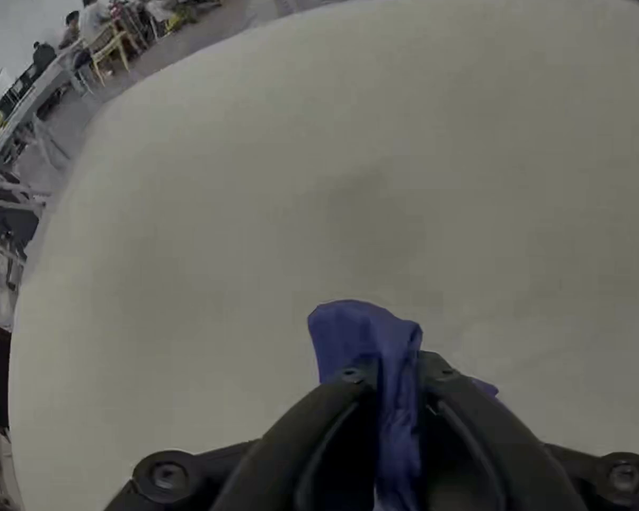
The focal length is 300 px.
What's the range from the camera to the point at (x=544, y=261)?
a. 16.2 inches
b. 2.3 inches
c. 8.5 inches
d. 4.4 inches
c.
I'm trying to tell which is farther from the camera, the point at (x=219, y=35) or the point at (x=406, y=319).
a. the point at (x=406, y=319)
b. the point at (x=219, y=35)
b.
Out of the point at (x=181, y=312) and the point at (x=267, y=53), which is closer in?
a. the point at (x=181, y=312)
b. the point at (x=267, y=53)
a.
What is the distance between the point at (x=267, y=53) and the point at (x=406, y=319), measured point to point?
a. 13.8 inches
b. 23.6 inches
b.
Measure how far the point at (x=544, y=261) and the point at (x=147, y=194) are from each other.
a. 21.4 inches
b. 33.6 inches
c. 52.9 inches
a.
